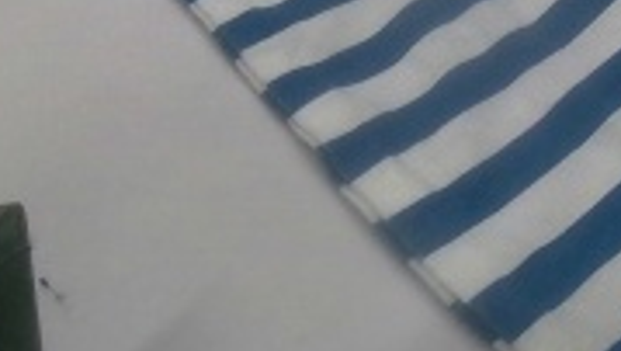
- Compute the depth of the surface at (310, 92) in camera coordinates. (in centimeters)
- The depth is 14.9cm.
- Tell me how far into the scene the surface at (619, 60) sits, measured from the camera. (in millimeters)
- Depth: 156mm.
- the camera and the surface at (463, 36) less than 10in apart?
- Yes.
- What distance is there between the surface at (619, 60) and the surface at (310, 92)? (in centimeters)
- Estimated: 6.4cm.
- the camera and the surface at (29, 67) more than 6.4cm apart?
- Yes.
